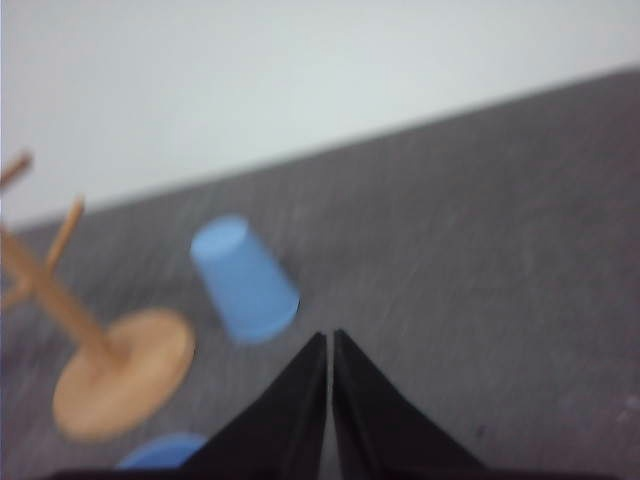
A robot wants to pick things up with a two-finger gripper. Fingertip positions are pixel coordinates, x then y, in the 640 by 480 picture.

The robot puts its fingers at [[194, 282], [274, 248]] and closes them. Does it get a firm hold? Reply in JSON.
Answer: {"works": true}

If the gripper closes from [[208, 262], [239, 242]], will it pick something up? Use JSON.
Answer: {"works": false, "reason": "too_narrow"}

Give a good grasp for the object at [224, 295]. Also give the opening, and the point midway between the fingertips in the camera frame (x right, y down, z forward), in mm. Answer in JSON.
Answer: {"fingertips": [[195, 288], [273, 245]], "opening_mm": 84, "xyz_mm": [-90, 27, 436]}

